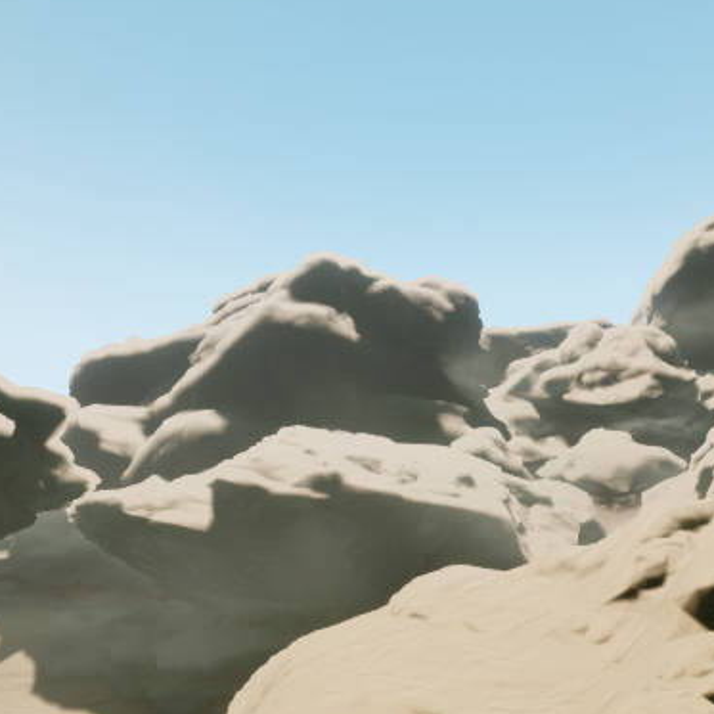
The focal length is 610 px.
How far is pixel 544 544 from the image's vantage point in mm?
49428

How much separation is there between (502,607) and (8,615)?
55795 mm

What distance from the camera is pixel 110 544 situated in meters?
47.4

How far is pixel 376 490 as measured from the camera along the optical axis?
4695 cm

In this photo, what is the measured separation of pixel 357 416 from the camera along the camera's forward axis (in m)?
80.0

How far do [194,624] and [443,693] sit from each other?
43.2 metres

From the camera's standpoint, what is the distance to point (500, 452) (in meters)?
70.0

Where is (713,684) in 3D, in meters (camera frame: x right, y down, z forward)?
(8.32, 7.66, 12.36)

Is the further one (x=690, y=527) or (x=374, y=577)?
(x=374, y=577)

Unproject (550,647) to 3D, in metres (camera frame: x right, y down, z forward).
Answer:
(5.49, 8.31, 15.85)

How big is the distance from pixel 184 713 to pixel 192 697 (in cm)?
143

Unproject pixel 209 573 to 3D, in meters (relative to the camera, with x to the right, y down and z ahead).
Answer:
(-10.99, 16.74, 46.86)

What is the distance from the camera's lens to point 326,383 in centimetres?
8140

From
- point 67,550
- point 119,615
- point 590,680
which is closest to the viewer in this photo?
point 590,680

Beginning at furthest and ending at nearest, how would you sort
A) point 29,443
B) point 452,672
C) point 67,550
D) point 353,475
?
point 67,550 → point 353,475 → point 29,443 → point 452,672

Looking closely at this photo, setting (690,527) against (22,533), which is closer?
(690,527)

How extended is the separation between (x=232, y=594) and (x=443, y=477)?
63.2 feet

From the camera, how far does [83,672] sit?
4993 centimetres

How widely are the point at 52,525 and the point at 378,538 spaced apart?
40.0 m

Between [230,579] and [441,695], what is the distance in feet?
119

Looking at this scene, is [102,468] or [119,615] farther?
[102,468]

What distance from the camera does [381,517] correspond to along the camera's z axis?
46208mm

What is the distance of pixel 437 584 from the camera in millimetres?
20486
